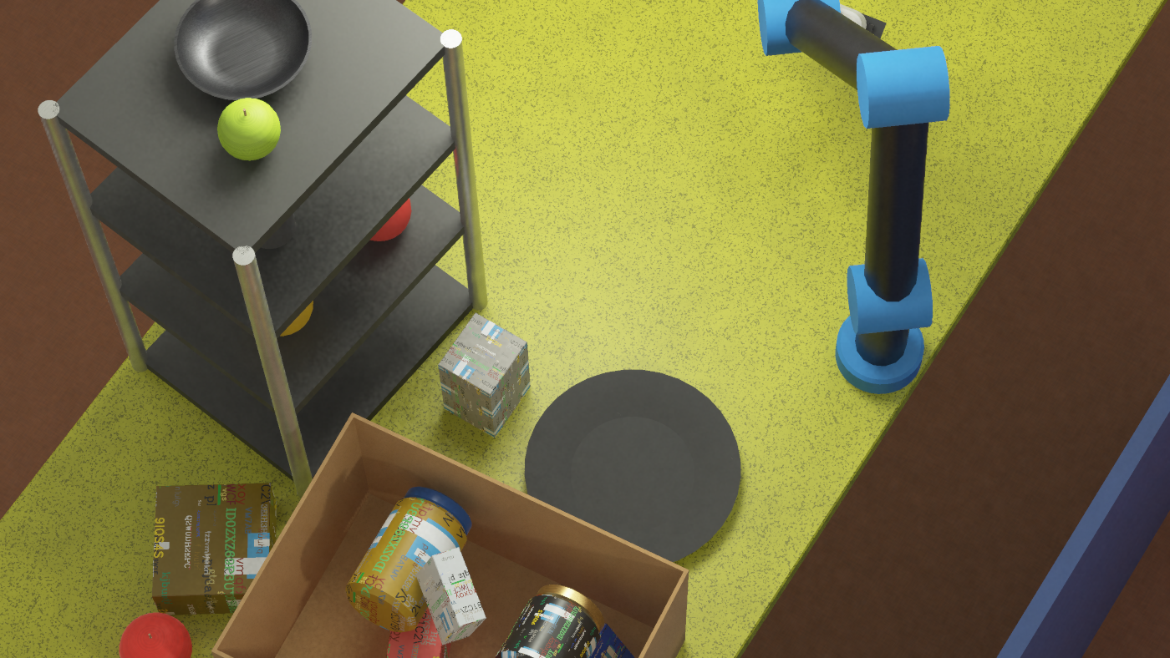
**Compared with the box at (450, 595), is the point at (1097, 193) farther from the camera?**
yes

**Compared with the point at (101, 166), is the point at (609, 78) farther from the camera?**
no

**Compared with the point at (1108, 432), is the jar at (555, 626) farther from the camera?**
no

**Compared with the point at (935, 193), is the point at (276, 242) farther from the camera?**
no

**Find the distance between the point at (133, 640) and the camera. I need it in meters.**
3.14 m

